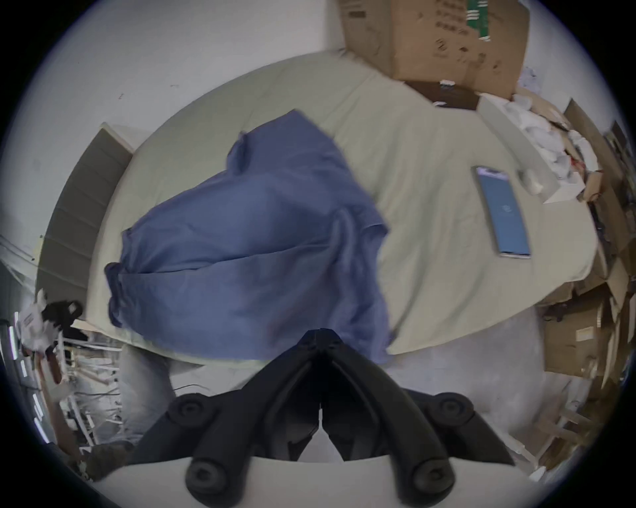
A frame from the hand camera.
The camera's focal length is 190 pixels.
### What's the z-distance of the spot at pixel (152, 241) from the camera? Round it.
29 cm

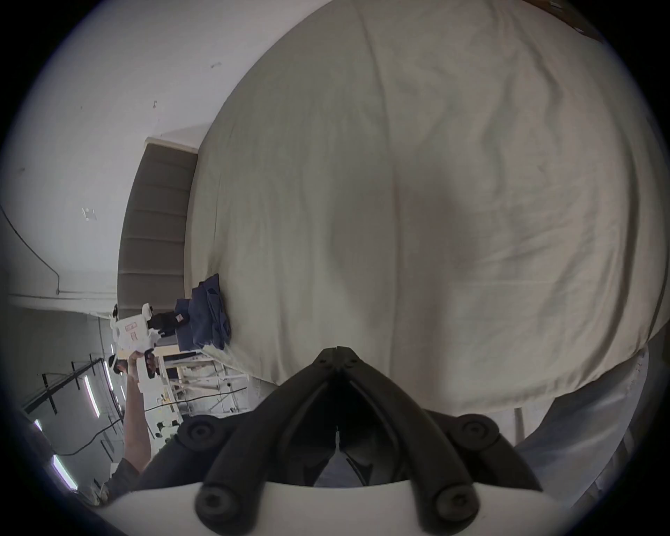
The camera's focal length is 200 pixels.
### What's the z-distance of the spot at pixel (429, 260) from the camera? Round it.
15 cm

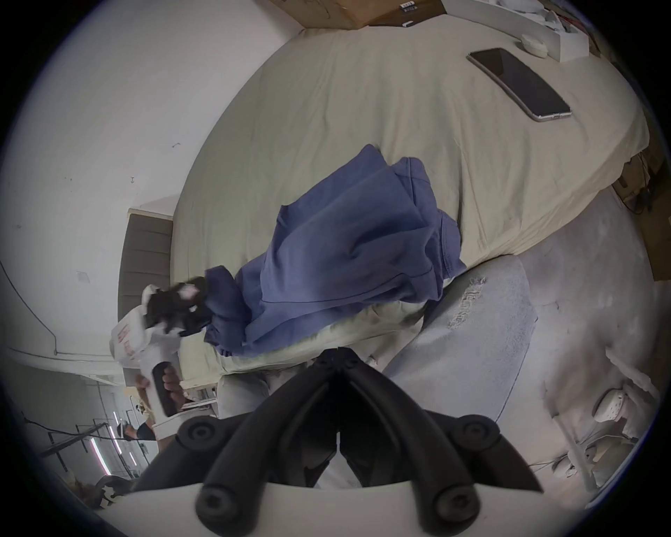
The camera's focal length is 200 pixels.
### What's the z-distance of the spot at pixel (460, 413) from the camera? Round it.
11 cm

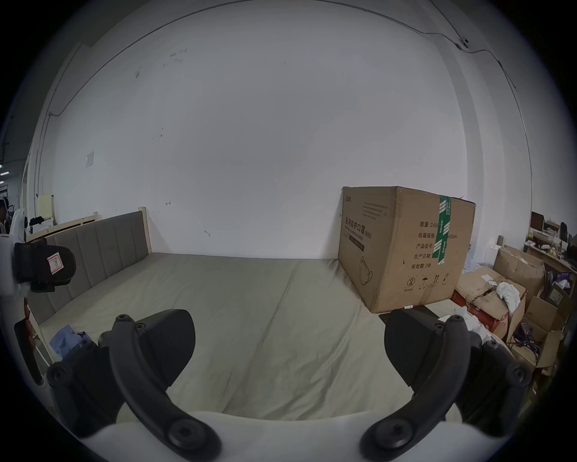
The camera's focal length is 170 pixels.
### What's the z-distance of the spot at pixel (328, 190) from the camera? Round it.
107 cm

